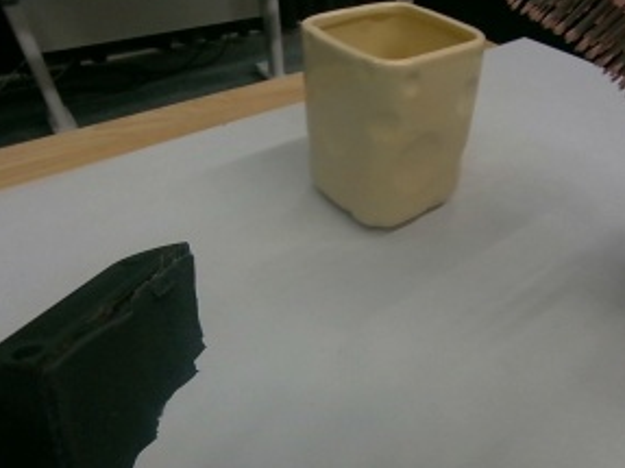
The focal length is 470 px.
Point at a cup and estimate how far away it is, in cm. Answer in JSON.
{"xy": [393, 179], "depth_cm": 27.0}
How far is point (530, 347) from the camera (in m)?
0.245
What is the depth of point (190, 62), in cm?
191.1
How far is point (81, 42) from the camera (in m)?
1.418
